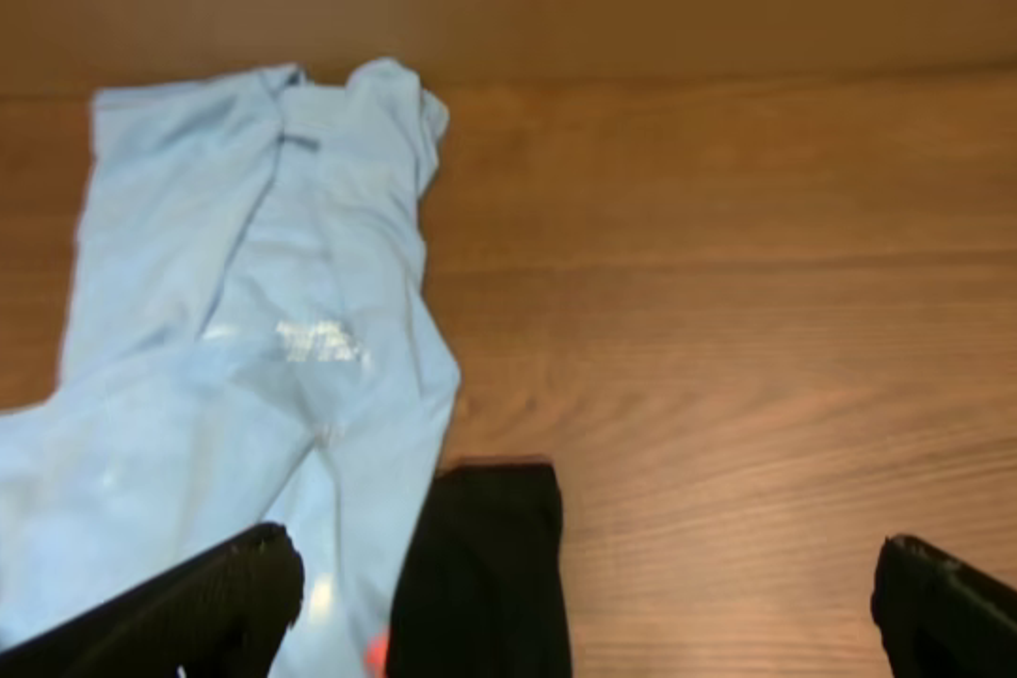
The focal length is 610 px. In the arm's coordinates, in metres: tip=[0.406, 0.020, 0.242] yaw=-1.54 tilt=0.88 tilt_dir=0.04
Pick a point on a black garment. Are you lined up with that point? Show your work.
Black garment: pixel (479, 628)
Where the gripper would land, going straight down: (586, 600)
Error right in the picture ≈ -0.052 m
Error up in the picture ≈ -0.013 m
Picture right, in the arm's axes = (cos(yaw), sin(yaw)) = (cos(-1.54), sin(-1.54)) = (0.031, -1.000)
Picture up, in the arm's axes = (-sin(yaw), cos(yaw)) = (1.000, 0.031)
Move = error right × picture right + error up × picture up = -0.052 × (0.031, -1.000) + (-0.013) × (1.000, 0.031) = (-0.015, 0.052) m
New position = tip + move = (0.406, 0.020) + (-0.015, 0.052) = (0.391, 0.072) m
Length of the move = √((-0.015)² + 0.052²) = 0.054 m
Lined up (within 0.02 m)? 0.054 ≥ 0.02, so no
